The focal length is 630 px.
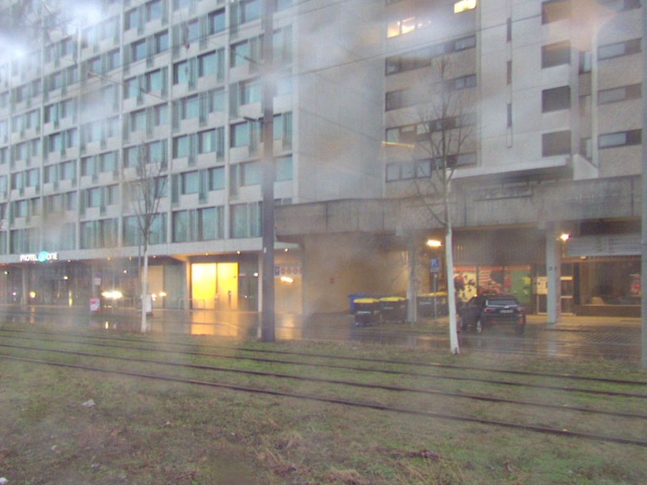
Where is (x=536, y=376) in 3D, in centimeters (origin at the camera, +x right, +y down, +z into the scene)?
(329, 207, 1069)

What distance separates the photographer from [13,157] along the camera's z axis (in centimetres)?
5921

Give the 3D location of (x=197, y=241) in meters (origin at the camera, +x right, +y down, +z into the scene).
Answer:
(-9.32, -0.14, 45.94)

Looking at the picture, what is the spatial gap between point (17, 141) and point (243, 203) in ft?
98.0

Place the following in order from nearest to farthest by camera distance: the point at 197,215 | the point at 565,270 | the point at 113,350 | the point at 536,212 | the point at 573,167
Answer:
1. the point at 113,350
2. the point at 536,212
3. the point at 573,167
4. the point at 565,270
5. the point at 197,215

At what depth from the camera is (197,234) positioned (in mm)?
45923

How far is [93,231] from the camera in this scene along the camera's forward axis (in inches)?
2056

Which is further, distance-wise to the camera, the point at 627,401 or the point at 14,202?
the point at 14,202

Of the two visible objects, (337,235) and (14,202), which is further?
(14,202)

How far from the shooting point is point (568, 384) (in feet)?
32.6

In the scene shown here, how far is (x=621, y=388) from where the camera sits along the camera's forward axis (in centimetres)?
963

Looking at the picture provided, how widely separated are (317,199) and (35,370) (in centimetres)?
3419

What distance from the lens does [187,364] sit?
1138 centimetres

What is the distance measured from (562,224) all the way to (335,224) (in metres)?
11.4

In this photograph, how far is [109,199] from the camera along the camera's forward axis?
5170cm

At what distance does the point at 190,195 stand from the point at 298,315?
487 inches

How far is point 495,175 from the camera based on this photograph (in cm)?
4098

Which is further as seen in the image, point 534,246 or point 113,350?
point 534,246

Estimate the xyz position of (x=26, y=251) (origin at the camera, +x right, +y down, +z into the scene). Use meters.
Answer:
(-28.86, 0.76, 57.68)

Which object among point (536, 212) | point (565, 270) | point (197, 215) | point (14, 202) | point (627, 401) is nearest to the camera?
point (627, 401)

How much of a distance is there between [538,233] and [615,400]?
32326 mm

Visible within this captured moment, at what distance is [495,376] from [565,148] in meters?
35.3

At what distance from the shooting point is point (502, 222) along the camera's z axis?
3353 cm
